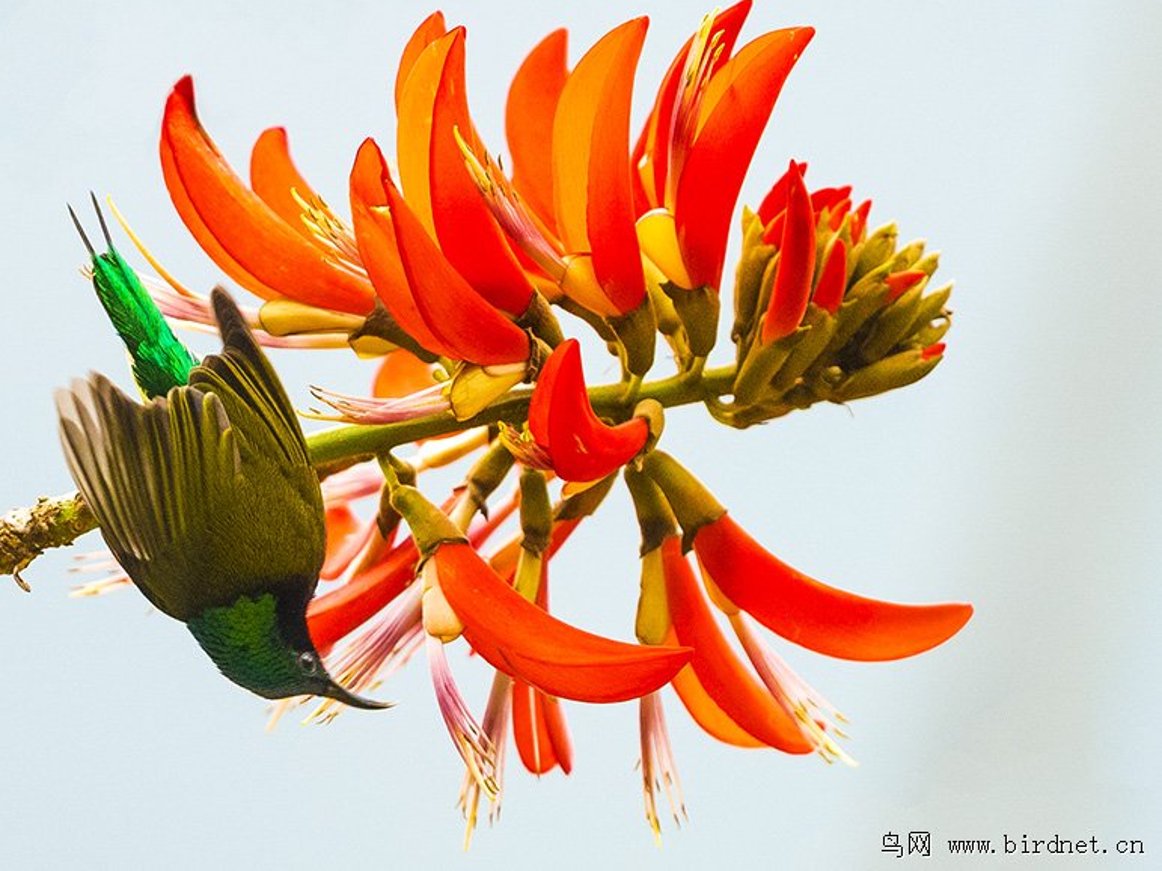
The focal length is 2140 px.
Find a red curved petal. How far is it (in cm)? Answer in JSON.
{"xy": [600, 163], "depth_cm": 27.6}
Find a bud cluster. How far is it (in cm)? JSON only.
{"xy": [835, 302], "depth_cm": 28.7}
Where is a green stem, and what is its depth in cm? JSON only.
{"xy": [508, 412], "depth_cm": 29.0}
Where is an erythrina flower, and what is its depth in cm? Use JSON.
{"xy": [501, 332], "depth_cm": 27.6}
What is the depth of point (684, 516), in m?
0.300
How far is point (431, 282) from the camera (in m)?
0.267
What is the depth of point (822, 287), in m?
0.286
